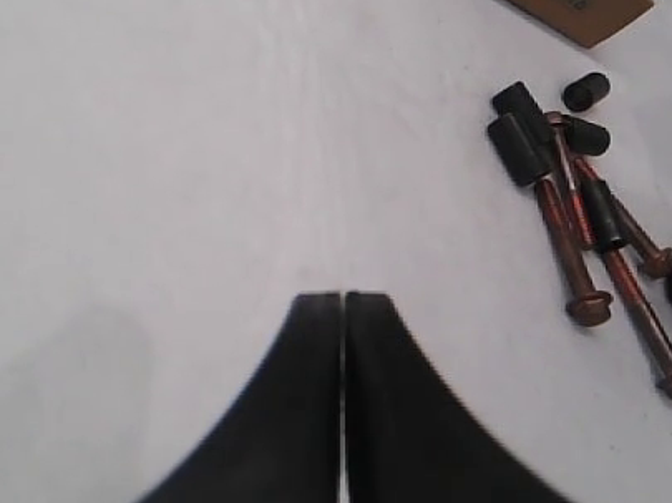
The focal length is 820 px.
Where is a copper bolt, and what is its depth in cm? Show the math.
Position in the image: (588, 307)
Edge pixels: (536, 197), (599, 324)
Size in pixels = sqrt((599 - 536)**2 + (324 - 197)**2) = 142 px
Actual size ~ 6.6 cm
Depth = focal length * actual size / size in pixels = 820 * 6.6 / 142 = 38.1 cm
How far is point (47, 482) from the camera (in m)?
0.185
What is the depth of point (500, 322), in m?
0.323
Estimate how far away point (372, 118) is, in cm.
33.8
